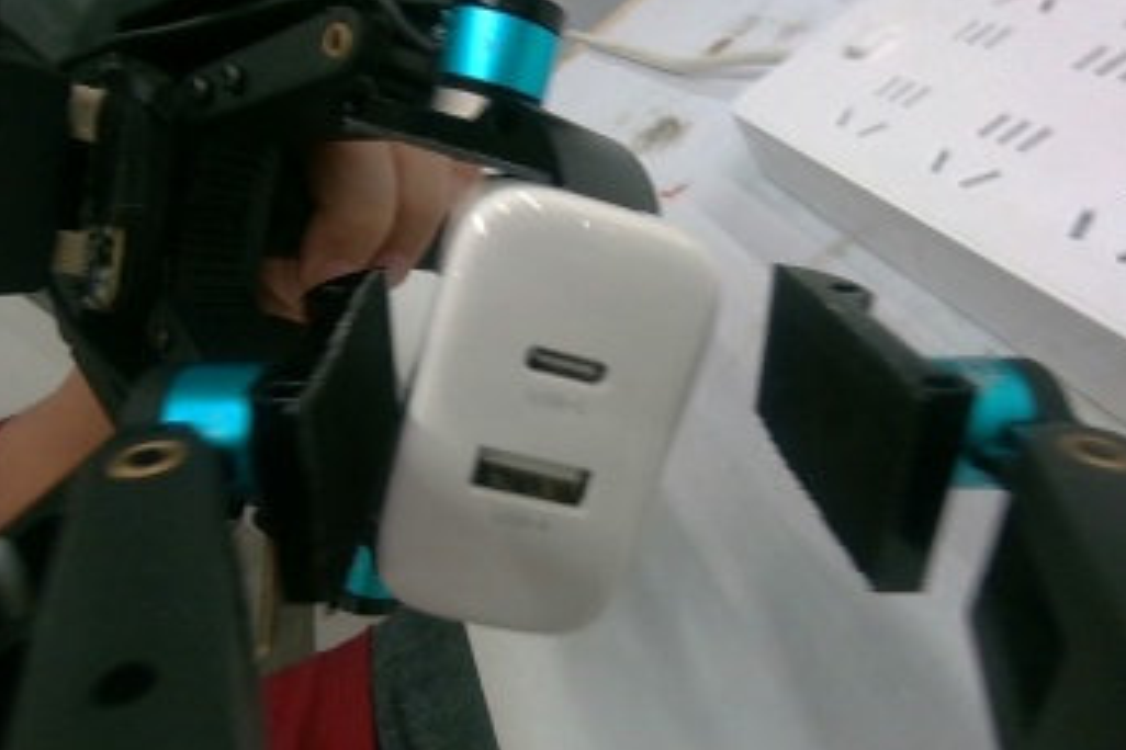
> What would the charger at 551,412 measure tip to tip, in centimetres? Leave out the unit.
4.6
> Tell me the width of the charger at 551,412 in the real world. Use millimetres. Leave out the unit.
27
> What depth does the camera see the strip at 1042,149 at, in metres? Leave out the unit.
0.161
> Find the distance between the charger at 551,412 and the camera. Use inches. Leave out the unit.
2.8
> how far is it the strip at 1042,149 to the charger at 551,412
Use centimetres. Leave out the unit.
15.5
